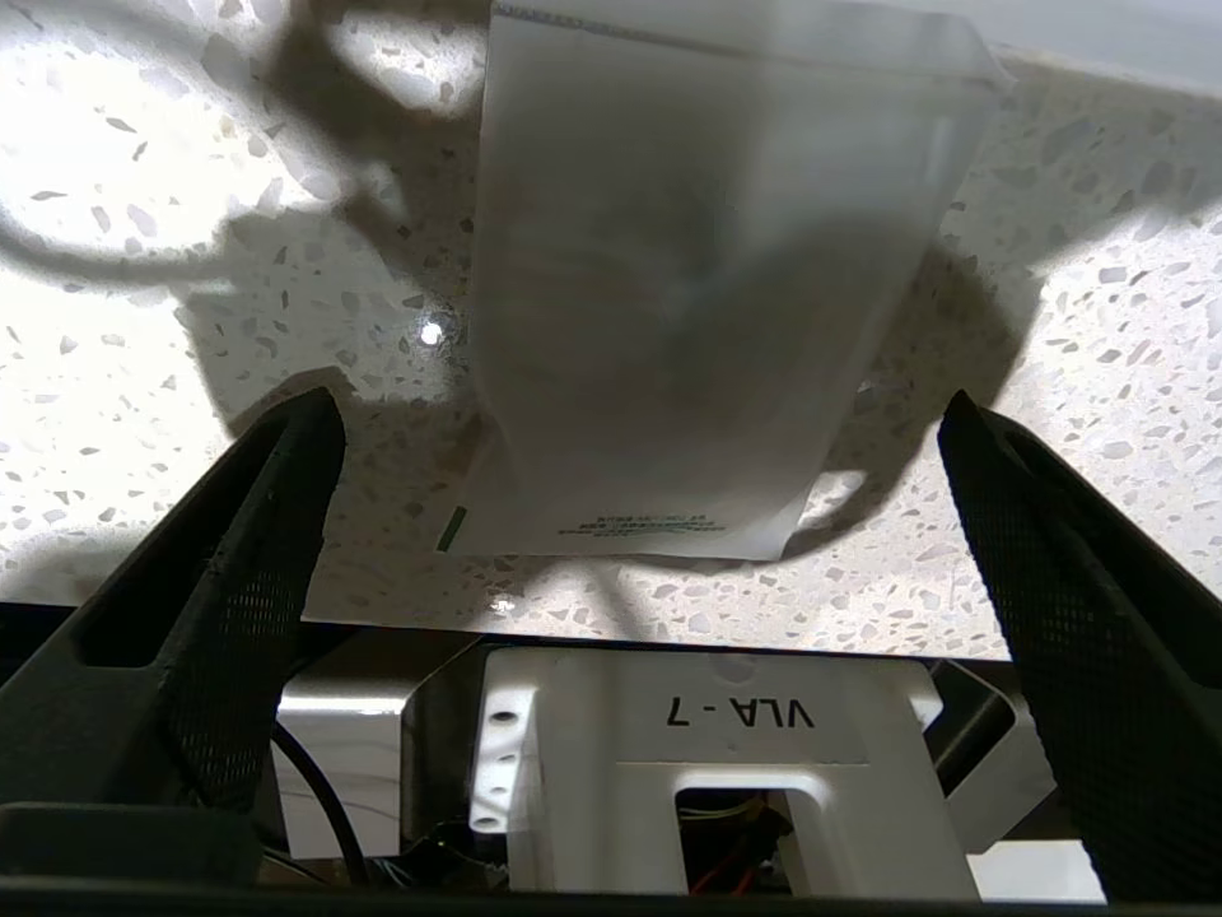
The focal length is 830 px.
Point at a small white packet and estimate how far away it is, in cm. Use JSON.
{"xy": [731, 138], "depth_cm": 10.9}
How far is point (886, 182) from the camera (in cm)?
11.5
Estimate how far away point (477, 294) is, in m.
0.122
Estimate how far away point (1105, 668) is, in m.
0.095
